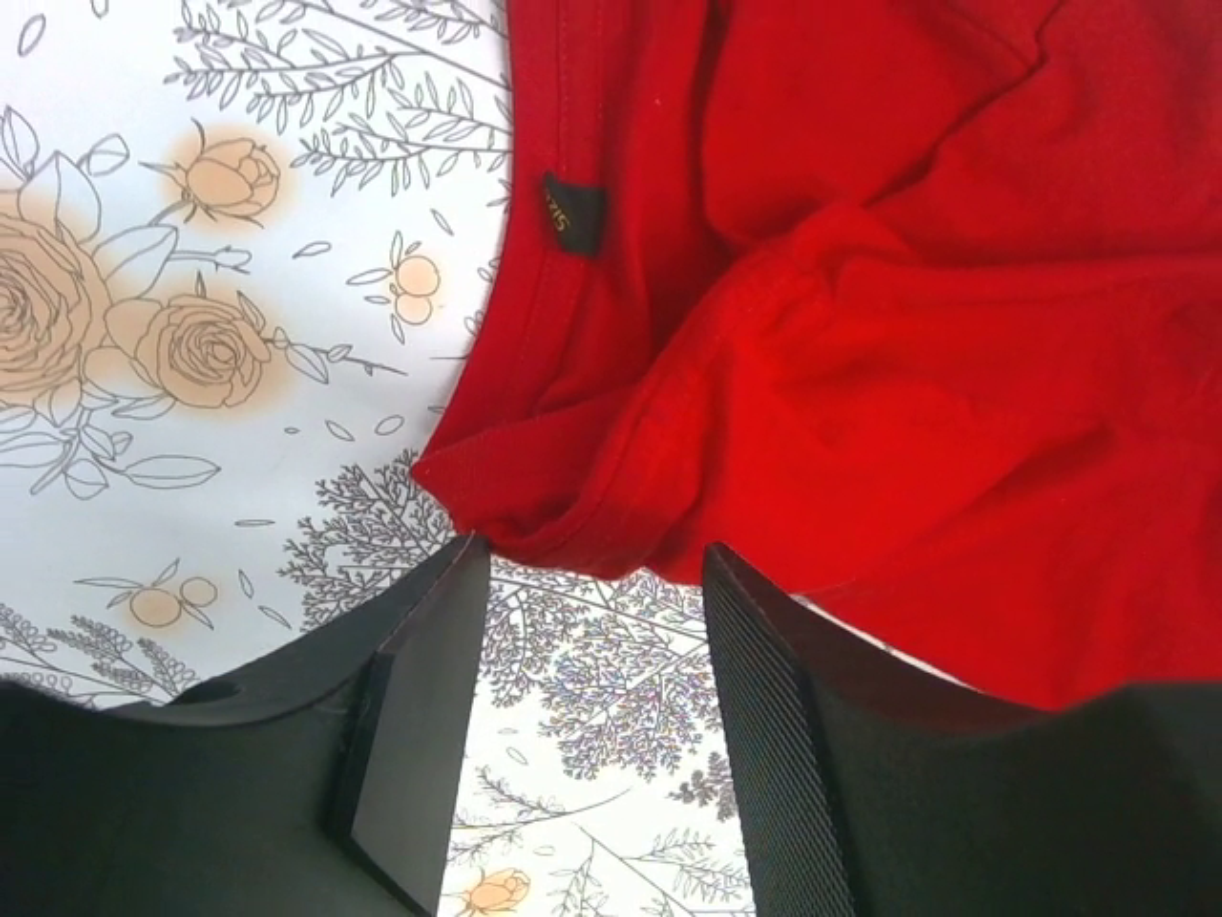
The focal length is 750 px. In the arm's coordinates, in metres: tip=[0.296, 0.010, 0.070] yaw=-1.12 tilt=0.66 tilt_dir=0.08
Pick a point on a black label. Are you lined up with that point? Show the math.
Black label: pixel (575, 205)
Going straight down, the gripper lands at: (569, 526)
Offset right in the image ≈ 0.009 m
Offset up in the image ≈ 0.070 m
Image right, in the arm's axes = (cos(yaw), sin(yaw)) = (cos(-1.12), sin(-1.12)) = (0.436, -0.900)
Image up, in the arm's axes = (-sin(yaw), cos(yaw)) = (0.900, 0.436)
Move = offset right * image right + offset up * image up = 0.009 * (0.436, -0.900) + 0.070 * (0.900, 0.436) = (0.067, 0.022) m
Target = tip + move = (0.296, 0.010) + (0.067, 0.022) = (0.363, 0.032) m
Distance to move = sqrt(0.067^2 + 0.022^2) = 0.071 m
Lined up (within 0.02 m)? 0.071 >= 0.02, so no
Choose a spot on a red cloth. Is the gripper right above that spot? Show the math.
Red cloth: pixel (884, 342)
Going straight down, the gripper lands at: (569, 526)
Offset right in the image ≈ 0.086 m
Offset up in the image ≈ 0.037 m
Image right, in the arm's axes = (cos(yaw), sin(yaw)) = (cos(-1.12), sin(-1.12)) = (0.436, -0.900)
Image up, in the arm's axes = (-sin(yaw), cos(yaw)) = (0.900, 0.436)
Move = offset right * image right + offset up * image up = 0.086 * (0.436, -0.900) + 0.037 * (0.900, 0.436) = (0.071, -0.061) m
Target = tip + move = (0.296, 0.010) + (0.071, -0.061) = (0.367, -0.051) m
Distance to move = sqrt(0.071^2 + (-0.061)^2) = 0.094 m
Lined up (within 0.02 m)? 0.094 >= 0.02, so no
